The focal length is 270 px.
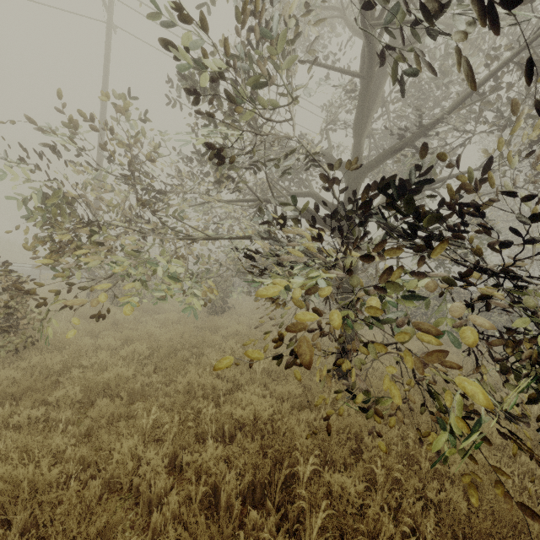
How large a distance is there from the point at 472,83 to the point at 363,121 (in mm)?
4842

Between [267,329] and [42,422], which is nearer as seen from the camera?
[42,422]

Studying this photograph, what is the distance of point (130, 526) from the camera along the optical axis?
2.98m

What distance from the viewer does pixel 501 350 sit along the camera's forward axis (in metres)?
12.5

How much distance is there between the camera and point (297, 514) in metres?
3.13

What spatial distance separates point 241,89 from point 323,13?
1089 centimetres

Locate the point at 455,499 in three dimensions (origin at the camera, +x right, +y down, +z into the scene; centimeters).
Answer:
(236, 291, 344)

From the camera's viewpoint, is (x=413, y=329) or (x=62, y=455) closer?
(x=413, y=329)

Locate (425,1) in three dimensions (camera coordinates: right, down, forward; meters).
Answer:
(0.96, -1.66, 1.67)

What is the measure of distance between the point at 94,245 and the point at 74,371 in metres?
2.90

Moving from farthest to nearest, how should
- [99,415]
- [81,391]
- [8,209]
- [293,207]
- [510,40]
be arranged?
[8,209] → [510,40] → [81,391] → [99,415] → [293,207]

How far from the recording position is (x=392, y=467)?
11.7 feet

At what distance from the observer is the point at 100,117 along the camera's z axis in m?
10.9

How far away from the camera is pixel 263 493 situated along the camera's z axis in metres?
3.46

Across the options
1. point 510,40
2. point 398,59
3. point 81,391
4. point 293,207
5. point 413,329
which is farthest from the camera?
point 510,40

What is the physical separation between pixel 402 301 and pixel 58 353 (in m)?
6.76

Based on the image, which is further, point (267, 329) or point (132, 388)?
point (267, 329)

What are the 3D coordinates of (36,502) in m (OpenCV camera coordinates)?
(-2.58, 2.57, 2.98)

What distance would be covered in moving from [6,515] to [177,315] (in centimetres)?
849

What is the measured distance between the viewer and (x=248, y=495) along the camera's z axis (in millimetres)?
3418

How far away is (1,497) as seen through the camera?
2650 millimetres
